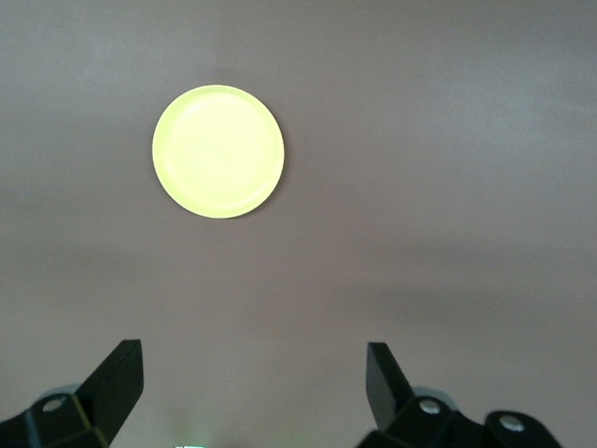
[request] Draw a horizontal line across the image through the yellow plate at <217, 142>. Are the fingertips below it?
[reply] Yes
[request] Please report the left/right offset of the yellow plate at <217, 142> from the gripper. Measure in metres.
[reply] Left 0.081 m
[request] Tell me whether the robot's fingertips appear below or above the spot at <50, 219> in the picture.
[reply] Below
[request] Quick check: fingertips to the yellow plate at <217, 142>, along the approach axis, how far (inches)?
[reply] 15.5 in
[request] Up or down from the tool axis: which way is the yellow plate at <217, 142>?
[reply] Up
